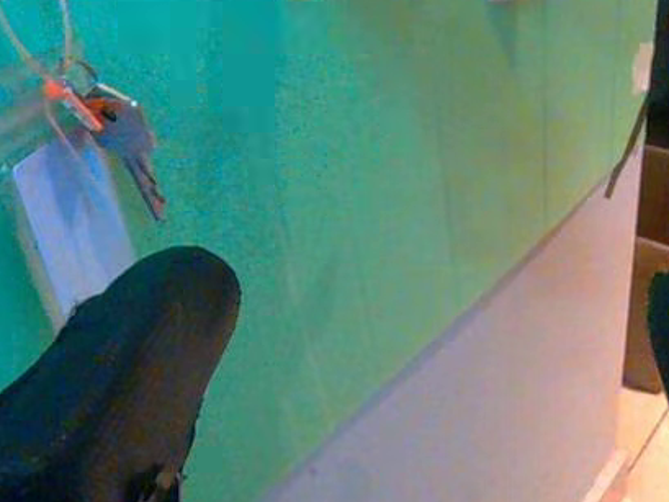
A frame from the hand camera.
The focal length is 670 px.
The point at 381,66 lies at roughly thirty-three centimetres from the camera.
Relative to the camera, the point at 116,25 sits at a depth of twenty-three centimetres.
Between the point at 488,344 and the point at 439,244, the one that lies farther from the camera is the point at 488,344.
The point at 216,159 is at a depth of twenty-seven centimetres.
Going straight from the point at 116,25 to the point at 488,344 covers thirty-seven centimetres.
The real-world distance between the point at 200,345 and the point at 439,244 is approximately thirty-three centimetres.
